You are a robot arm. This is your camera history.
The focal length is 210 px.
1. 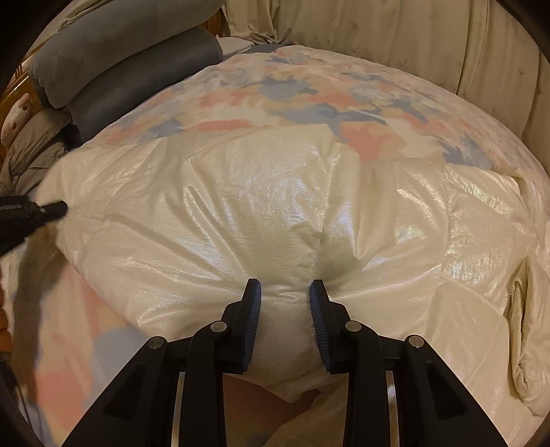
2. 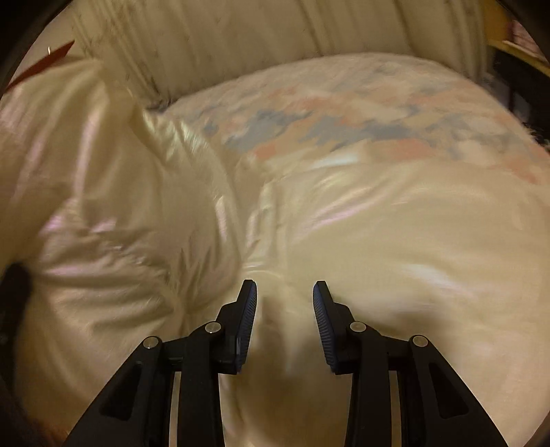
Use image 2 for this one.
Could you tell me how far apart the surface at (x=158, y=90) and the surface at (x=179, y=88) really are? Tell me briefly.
Close to 193 millimetres.
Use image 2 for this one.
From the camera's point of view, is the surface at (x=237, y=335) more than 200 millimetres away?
No
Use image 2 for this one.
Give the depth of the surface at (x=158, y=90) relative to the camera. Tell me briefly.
Around 1120 millimetres.
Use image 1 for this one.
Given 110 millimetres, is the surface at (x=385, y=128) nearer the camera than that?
No
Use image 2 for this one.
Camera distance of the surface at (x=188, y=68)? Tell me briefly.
Around 1014 millimetres.
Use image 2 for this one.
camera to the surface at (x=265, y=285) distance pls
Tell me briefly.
I'd estimate 188 millimetres.
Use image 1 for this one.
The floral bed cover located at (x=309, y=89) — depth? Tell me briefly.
Depth: 316 millimetres.
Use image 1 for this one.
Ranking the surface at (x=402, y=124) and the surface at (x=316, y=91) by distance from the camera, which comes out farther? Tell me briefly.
The surface at (x=316, y=91), by depth.
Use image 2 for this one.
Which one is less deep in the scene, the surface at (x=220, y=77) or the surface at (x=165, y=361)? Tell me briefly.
That would be the surface at (x=165, y=361).
